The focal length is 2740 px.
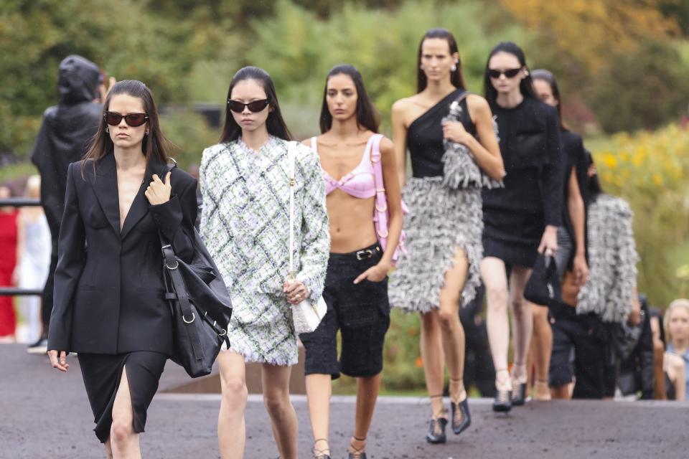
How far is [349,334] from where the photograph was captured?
14156mm

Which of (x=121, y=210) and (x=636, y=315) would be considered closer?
(x=121, y=210)

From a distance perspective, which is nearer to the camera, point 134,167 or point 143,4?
point 134,167

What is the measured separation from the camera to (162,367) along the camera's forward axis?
1066 centimetres

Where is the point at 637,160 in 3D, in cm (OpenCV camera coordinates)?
(375, -89, 3506)

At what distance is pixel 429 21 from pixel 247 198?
182 ft

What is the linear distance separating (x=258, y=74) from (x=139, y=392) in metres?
2.72

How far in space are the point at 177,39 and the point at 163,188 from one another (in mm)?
55745

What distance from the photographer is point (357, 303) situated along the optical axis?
14.1 m

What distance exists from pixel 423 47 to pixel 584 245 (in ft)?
13.7

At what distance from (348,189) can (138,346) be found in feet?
12.5

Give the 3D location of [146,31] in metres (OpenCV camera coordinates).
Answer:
(-4.20, -4.21, 58.09)

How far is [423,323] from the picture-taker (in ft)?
52.5

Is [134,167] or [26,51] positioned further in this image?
[26,51]

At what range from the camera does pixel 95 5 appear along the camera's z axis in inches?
2152

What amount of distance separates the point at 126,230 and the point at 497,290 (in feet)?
22.5

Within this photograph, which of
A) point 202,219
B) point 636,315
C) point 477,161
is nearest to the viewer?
point 202,219

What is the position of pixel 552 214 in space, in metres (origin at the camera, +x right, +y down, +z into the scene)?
(1.34, -0.09, 17.59)

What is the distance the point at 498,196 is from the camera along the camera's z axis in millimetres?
17859

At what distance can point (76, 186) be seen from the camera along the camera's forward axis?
1075 centimetres

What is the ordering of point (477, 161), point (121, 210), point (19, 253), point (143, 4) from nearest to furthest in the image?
point (121, 210)
point (477, 161)
point (19, 253)
point (143, 4)

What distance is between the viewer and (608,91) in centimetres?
6819

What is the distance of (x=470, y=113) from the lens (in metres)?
15.9
